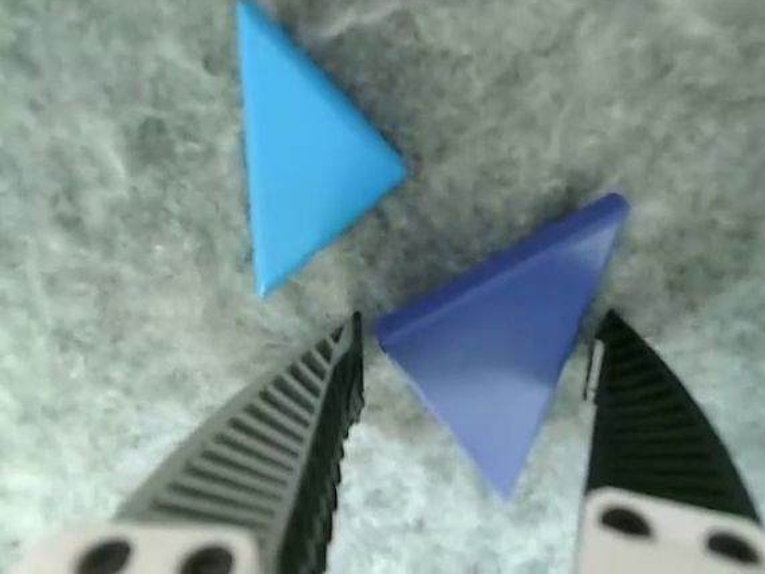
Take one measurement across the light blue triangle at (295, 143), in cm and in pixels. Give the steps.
Real size ≈ 2.1 cm
Opposite edges: (245, 147), (382, 137)
Apparent size = sqrt((382 - 245)^2 + (147 - 137)^2) = 137 px
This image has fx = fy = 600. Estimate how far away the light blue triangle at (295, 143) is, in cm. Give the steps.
Distance from the camera = focal length * real size / apparent size = 600 * 2.1 / 137 = 9.2 cm
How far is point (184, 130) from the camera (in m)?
0.101
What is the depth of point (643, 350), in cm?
10.8
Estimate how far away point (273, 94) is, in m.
0.090
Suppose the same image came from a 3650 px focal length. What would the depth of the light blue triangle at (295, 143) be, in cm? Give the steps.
Distance from the camera = focal length * real size / apparent size = 3650 * 2.1 / 137 = 55.9 cm
